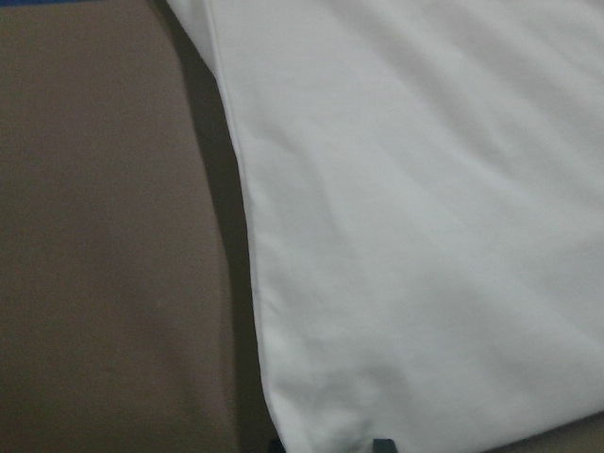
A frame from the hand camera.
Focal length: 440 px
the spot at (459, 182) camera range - 0.19m.
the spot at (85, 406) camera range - 0.15m.
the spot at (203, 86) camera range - 0.19m.
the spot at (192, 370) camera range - 0.16m.
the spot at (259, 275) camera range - 0.17m.
